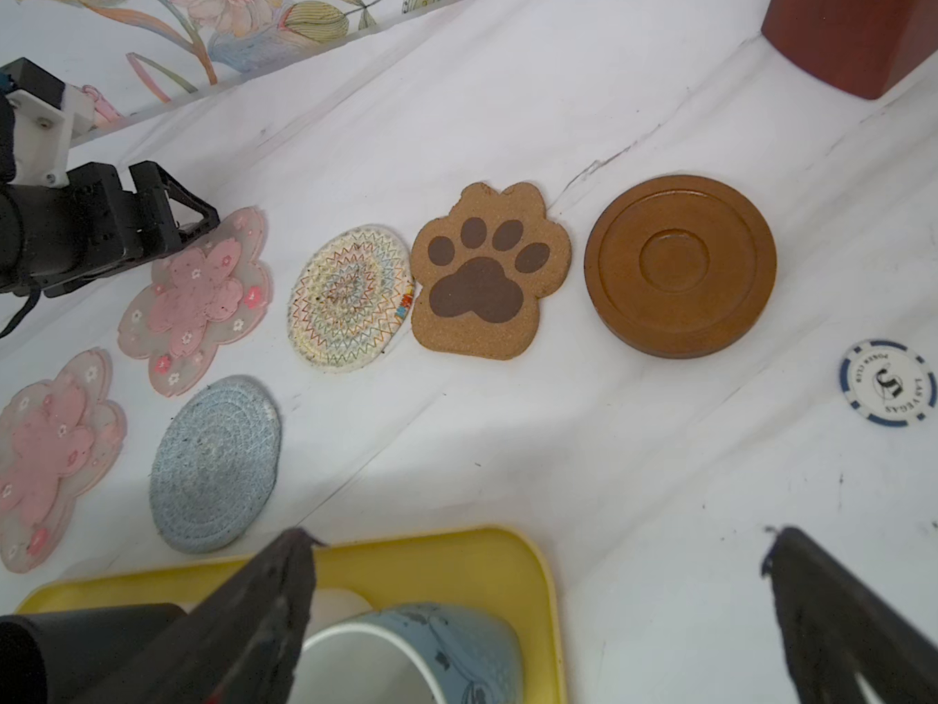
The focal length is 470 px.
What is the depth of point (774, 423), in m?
0.238
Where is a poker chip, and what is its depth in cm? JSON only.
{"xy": [887, 383], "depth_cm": 23.0}
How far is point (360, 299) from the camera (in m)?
0.336
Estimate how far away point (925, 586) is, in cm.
19.9
